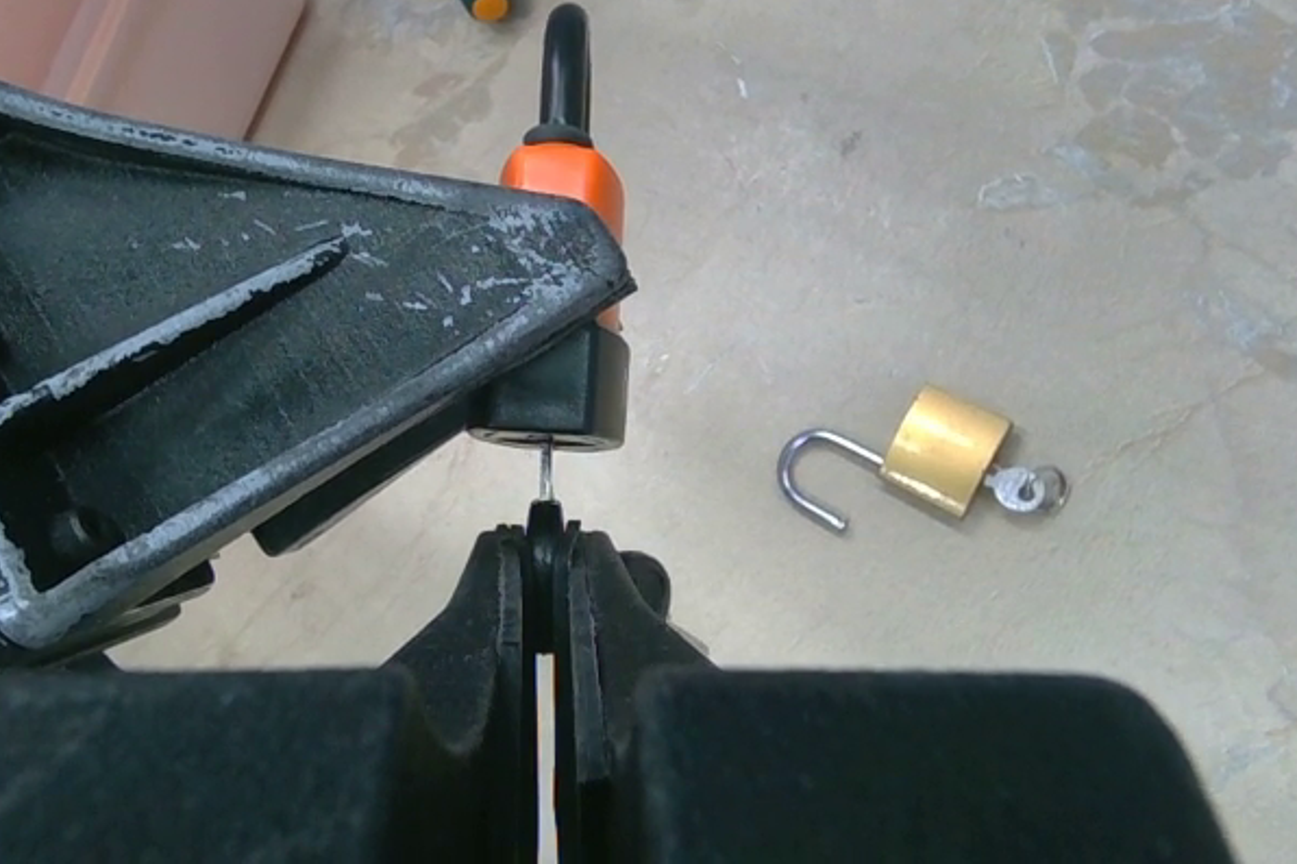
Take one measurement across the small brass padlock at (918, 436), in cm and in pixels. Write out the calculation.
Physical size ~ 3.6 cm
Endpoints: (915, 398), (925, 504)
Size in pixels = sqrt((925 - 915)**2 + (504 - 398)**2) = 106 px
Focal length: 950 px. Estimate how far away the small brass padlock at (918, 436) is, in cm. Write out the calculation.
Depth = focal length * physical size / size in pixels = 950 * 3.6 / 106 = 32.3 cm
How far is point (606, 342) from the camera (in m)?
0.13
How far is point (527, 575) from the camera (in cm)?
11.4
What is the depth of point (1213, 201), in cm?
30.8
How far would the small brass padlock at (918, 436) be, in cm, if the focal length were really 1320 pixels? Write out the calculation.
Depth = focal length * physical size / size in pixels = 1320 * 3.6 / 106 = 44.8 cm
